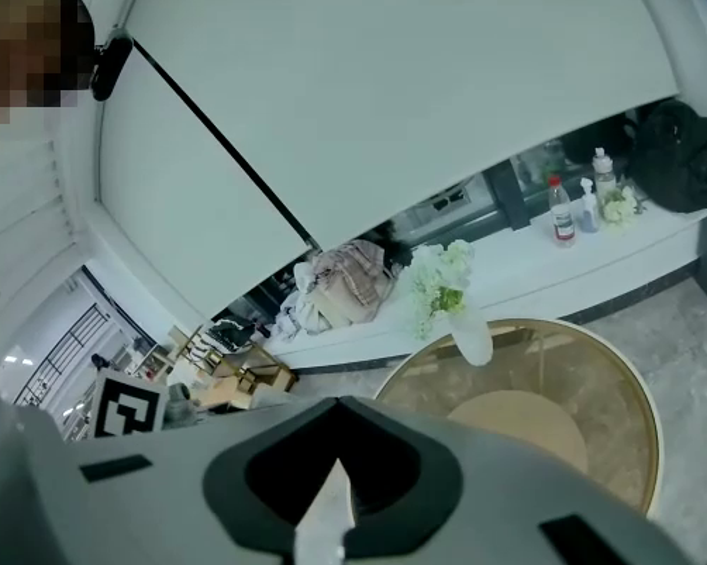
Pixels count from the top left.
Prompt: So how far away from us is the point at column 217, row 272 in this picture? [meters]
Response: 1.41 meters

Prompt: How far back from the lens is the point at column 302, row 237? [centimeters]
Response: 103 centimeters

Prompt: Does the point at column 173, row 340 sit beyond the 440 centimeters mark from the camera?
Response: No

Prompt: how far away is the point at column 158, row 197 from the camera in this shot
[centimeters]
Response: 110 centimeters

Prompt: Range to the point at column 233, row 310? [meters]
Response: 2.13 meters

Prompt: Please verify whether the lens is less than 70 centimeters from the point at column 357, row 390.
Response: No

